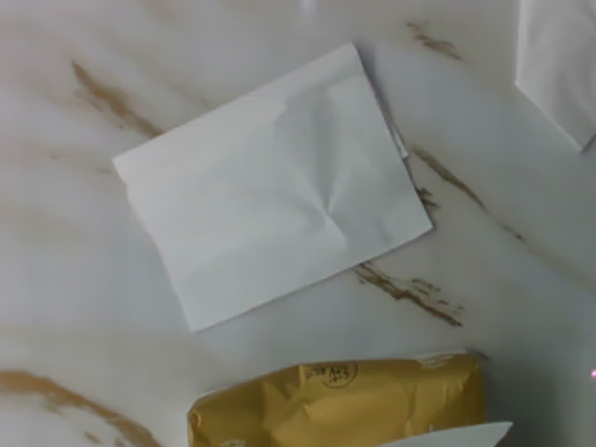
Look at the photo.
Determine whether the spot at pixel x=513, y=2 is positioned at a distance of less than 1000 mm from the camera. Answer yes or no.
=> yes
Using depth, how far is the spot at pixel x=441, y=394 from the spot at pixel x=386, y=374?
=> about 27 mm
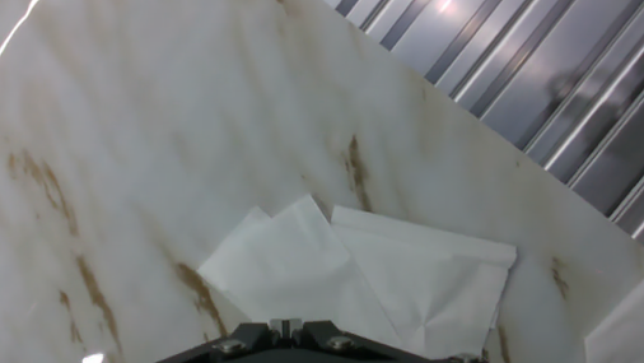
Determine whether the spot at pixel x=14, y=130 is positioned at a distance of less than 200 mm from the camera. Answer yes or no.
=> no
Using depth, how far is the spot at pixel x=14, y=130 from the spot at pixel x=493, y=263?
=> about 357 mm
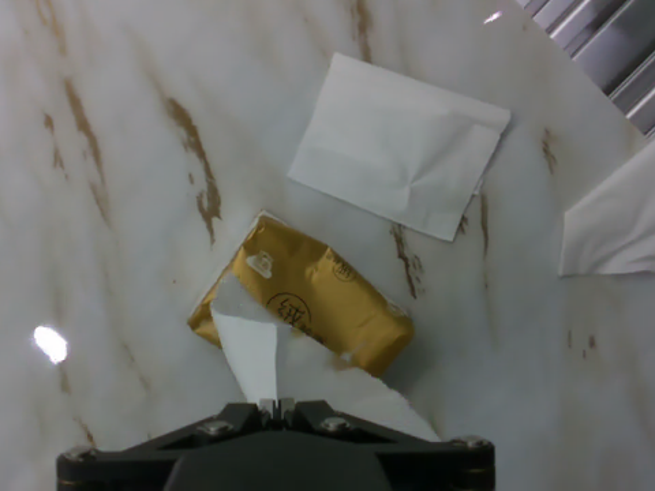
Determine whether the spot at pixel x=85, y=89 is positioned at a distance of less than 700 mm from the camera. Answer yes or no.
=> yes
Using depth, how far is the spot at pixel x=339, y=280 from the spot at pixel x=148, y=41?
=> about 215 mm
